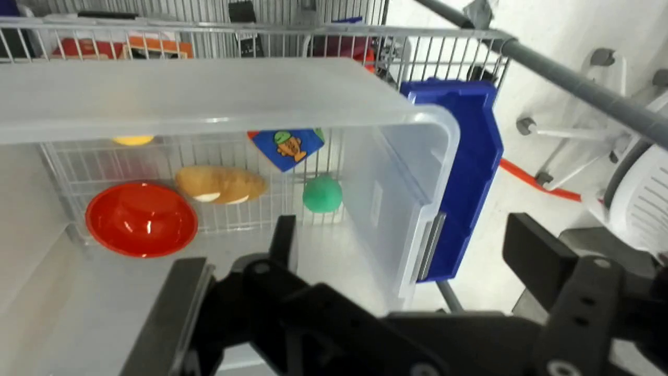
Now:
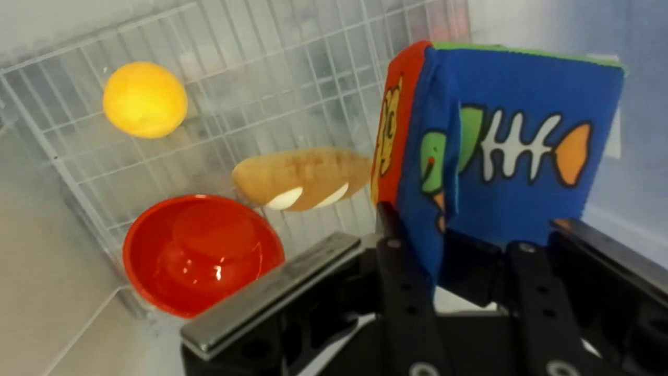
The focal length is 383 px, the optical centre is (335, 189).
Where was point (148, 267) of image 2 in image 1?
[100, 218]
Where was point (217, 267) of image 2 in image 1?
[148, 221]
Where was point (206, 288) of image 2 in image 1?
[139, 235]
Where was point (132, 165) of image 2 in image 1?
[101, 148]
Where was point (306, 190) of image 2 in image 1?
[222, 195]
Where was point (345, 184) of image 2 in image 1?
[247, 195]
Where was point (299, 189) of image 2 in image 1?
[218, 193]
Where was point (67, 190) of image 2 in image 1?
[46, 154]
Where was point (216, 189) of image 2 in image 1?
[159, 175]
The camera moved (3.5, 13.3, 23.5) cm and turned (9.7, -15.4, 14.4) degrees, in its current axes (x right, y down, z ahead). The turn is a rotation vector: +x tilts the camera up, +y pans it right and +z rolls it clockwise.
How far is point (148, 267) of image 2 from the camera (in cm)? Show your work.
Same point in image 1: (100, 218)
Lens distortion: small
Corrected for the turn = (100, 218) rotated by (-9.7, 15.4, -14.4) degrees = (238, 319)
Parallax in x = 238 − 148 = 90 px
Pixels from centre = 238 − 335 = -97 px
Depth = (focal length × move right − pixels from centre × move ahead) / parallax = (383 × 3.5 − (-97) × 23.5) / 90 = (1340.5 − (-2279.5)) / 90 = 3620 / 90 = 40.2 cm
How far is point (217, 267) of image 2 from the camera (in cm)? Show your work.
Same point in image 1: (148, 221)
Lens distortion: small
Corrected for the turn = (148, 221) rotated by (-9.7, 15.4, -14.4) degrees = (279, 313)
Parallax in x = 279 − 217 = 62 px
Pixels from centre = 279 − 335 = -56 px
Depth = (focal length × move right − pixels from centre × move ahead) / parallax = (383 × 3.5 − (-56) × 23.5) / 62 = (1340.5 − (-1316)) / 62 = 2656.5 / 62 = 42.8 cm
